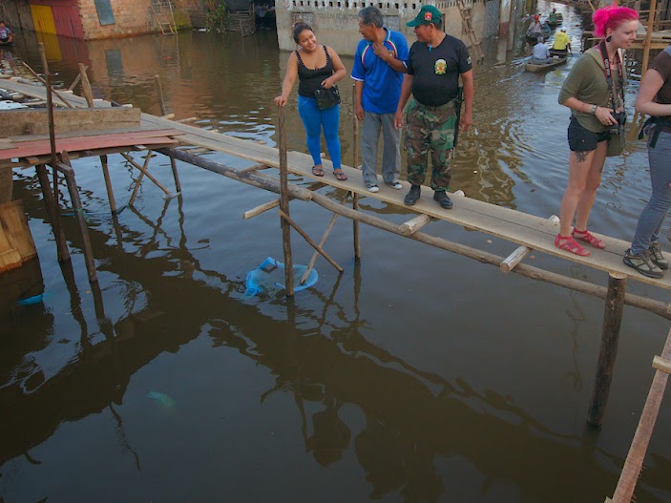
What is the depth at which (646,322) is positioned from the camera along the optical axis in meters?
7.51

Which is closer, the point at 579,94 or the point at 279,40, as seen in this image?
the point at 579,94

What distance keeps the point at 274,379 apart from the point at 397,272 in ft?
9.81

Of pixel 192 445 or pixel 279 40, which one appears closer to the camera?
pixel 192 445

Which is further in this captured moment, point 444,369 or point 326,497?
point 444,369

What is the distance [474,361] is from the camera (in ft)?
23.5

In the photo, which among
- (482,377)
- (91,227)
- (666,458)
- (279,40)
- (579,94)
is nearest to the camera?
(579,94)

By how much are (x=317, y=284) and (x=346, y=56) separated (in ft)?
63.3

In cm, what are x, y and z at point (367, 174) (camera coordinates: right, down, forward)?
(46, -106, 702)

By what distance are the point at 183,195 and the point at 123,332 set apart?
479 centimetres

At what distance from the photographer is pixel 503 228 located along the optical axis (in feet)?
20.1

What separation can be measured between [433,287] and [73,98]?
10036mm

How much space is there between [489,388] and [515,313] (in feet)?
5.37

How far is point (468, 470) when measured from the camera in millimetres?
5790

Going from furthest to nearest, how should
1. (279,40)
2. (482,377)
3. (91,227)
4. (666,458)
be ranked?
(279,40), (91,227), (482,377), (666,458)

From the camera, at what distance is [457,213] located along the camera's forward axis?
646 cm

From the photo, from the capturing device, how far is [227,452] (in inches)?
240

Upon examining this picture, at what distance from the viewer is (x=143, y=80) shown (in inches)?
884

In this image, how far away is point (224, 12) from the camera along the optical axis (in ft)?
115

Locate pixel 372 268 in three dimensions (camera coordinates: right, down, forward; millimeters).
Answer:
(686, 231, 9231)

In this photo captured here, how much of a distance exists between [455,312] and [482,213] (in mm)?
2065

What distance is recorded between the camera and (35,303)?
28.1ft

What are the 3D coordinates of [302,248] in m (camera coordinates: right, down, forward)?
(-0.53, -0.12, 9.58)
